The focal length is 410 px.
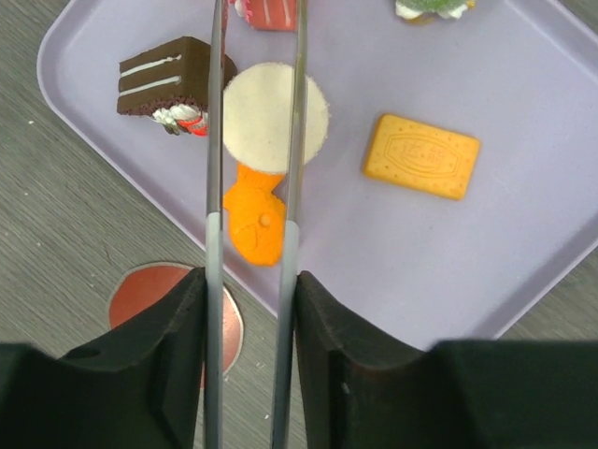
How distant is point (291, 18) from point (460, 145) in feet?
0.37

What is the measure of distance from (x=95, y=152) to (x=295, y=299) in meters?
0.18

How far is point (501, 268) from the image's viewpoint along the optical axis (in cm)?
24.0

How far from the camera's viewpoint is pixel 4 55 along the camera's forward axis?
0.774 feet

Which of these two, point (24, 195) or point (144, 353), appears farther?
point (24, 195)

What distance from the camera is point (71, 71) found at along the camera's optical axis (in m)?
0.23

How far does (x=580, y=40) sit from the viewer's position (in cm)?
23.0

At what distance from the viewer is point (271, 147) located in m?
0.21

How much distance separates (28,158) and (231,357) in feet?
0.59

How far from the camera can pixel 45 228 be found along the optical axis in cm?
24.4

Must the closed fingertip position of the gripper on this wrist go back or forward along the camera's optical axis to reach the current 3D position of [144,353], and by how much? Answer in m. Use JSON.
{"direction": "back", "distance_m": 0.079}

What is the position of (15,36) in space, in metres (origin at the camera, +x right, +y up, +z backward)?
(-0.177, 0.118, -0.235)

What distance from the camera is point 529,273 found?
24.0 centimetres

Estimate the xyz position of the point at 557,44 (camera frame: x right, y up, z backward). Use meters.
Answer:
(0.138, 0.097, -0.231)

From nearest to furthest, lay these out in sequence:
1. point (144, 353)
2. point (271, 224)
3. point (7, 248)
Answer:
point (144, 353) → point (271, 224) → point (7, 248)

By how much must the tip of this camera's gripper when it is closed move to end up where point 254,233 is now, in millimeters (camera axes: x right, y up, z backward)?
(-7, 15, -75)

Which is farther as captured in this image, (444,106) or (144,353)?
(444,106)

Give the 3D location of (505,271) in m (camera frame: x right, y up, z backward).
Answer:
(0.116, -0.027, -0.240)

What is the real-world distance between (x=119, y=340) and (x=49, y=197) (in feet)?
0.68

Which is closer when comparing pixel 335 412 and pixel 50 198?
pixel 335 412

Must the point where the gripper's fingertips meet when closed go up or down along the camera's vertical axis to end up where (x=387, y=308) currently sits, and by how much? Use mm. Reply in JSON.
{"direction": "down", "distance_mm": 29}

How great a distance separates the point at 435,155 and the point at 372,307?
0.09 m

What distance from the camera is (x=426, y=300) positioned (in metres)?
0.24

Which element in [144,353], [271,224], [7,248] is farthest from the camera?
[7,248]

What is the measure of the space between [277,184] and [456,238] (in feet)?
0.35

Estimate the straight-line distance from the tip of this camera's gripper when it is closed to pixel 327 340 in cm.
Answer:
6.9

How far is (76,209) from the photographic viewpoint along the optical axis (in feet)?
0.80
